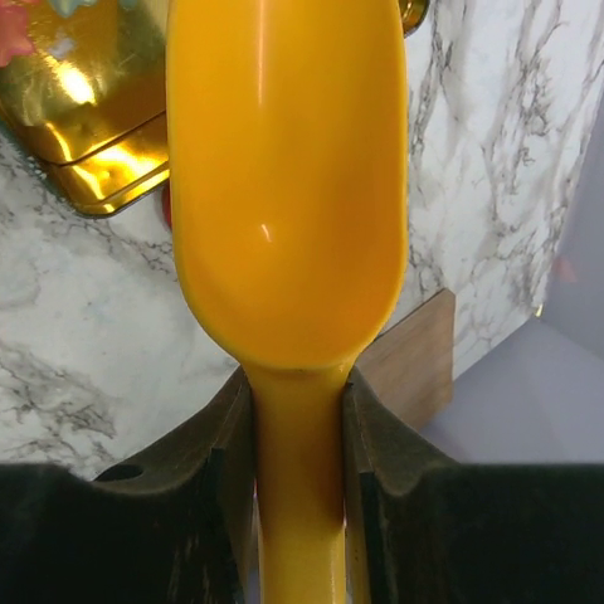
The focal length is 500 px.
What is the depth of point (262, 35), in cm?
10.9
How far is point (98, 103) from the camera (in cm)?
19.7
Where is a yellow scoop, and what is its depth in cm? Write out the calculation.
Location: (288, 88)
Opposite edges: (189, 302), (394, 302)
Apparent size = 394 - 189 = 205 px
True size: about 5.0 cm
Distance from the camera = focal length * true size / apparent size = 500 * 5.0 / 205 = 12.2 cm
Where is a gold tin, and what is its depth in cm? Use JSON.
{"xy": [82, 101], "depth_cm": 19.3}
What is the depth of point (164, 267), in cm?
27.0
